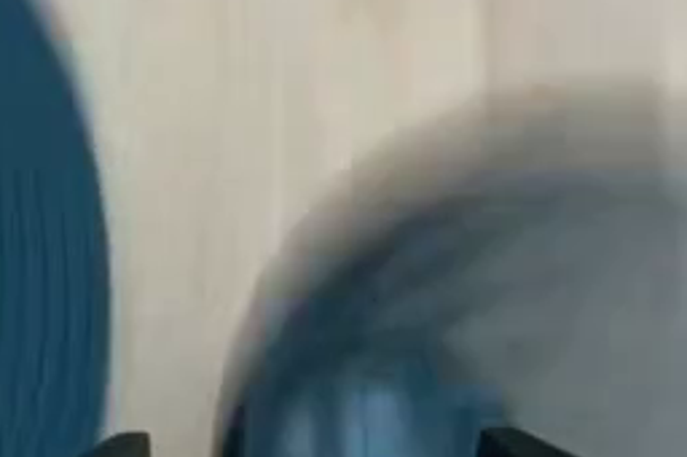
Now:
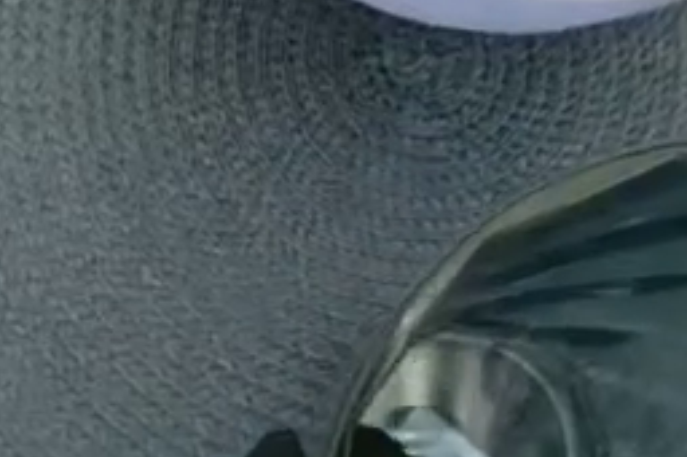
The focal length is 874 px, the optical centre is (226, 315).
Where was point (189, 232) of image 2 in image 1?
out of view
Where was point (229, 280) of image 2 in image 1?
out of view
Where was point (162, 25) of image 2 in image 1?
out of view
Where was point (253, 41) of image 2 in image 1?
out of view
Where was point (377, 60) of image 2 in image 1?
out of view
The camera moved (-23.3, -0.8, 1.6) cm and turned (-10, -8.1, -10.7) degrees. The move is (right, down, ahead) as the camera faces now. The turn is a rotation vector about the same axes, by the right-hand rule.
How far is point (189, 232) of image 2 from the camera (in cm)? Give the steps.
Same point in image 1: out of view, so can't triangulate
Depth by eye ≈ 19.2 cm
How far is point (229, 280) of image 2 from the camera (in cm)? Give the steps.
Same point in image 1: out of view, so can't triangulate
Depth by eye ≈ 19.2 cm
